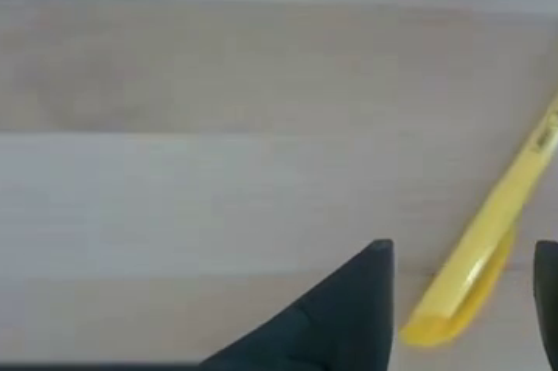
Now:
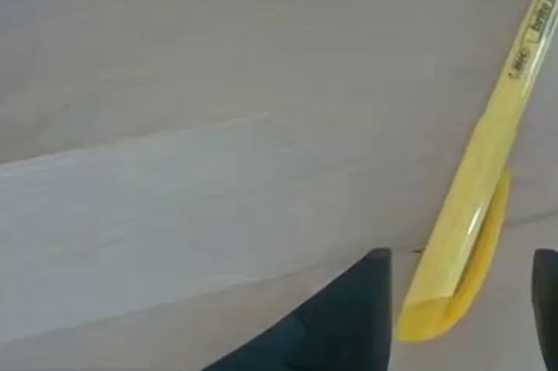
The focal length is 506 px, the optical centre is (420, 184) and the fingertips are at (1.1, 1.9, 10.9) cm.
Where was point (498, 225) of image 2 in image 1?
[499, 267]
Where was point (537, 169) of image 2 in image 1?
[539, 227]
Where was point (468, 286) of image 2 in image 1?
[467, 310]
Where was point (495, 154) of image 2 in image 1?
[508, 209]
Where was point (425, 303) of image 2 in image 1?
[429, 317]
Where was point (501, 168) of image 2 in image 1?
[510, 221]
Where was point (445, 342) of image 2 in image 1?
[443, 354]
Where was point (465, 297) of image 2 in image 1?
[464, 318]
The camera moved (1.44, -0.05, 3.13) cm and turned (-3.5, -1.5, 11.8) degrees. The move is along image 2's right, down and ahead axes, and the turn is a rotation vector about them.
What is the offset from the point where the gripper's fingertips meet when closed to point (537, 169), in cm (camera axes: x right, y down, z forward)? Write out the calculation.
Same point in image 1: (539, 227)
Lens distortion: small
Corrected for the turn = (539, 227) rotated by (3.5, 1.5, -11.8) degrees = (556, 170)
Shift in x = 556 - 537 = 19 px
Pixels from centre = 556 - 420 = 136 px
Depth = (focal length * move right - pixels from centre * move ahead) / shift = (506 * 1.44 - 136 * 3.13) / 19 = (728.64 - 425.68) / 19 = 302.96 / 19 = 15.9 cm
Right of the camera = (x - centre x) * depth / focal length = (537 - 420) * 15.9 / 506 = 3.7 cm
Down from the camera = (y - centre y) * depth / focal length = (169 - 184) * 15.9 / 506 = -0.5 cm
Offset = (right, down, depth) - fingertips = (3.7, -0.5, 15.9) - (1.1, 1.9, 10.9) = (2.6, -2.4, 5.0) cm
Between the fingers? no
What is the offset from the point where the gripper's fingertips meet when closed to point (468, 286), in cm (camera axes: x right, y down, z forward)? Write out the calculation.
Same point in image 1: (467, 310)
Lens distortion: small
Corrected for the turn = (467, 310) rotated by (3.5, 1.5, -11.8) degrees = (501, 265)
Shift in x = 501 - 468 = 33 px
Pixels from centre = 501 - 420 = 81 px
Depth = (focal length * move right - pixels from centre * move ahead) / shift = (506 * 1.44 - 81 * 3.13) / 33 = (728.64 - 253.53) / 33 = 475.11 / 33 = 14.4 cm
Right of the camera = (x - centre x) * depth / focal length = (468 - 420) * 14.4 / 506 = 1.4 cm
Down from the camera = (y - centre y) * depth / focal length = (286 - 184) * 14.4 / 506 = 2.9 cm
Offset = (right, down, depth) - fingertips = (1.4, 2.9, 14.4) - (1.1, 1.9, 10.9) = (0.3, 1.0, 3.5) cm
Between the fingers? no
